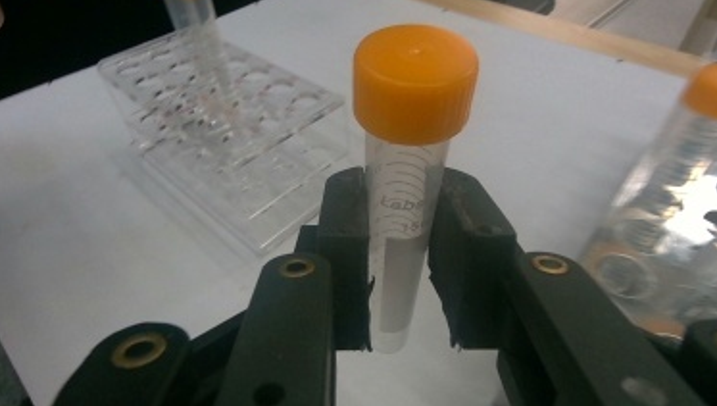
Along the camera's viewing axis, the spot at 689,368 is 2.2 in out.
The distance between the lens and the spot at 437,164 is 2.8 in.
For the spot at 452,233 versus the spot at 150,228, the deeper object is the spot at 150,228.
Of the two, the spot at 271,76 and the spot at 685,272, the farther is the spot at 271,76.
Looking through the camera, the spot at 554,260 is about 2.9 in away.
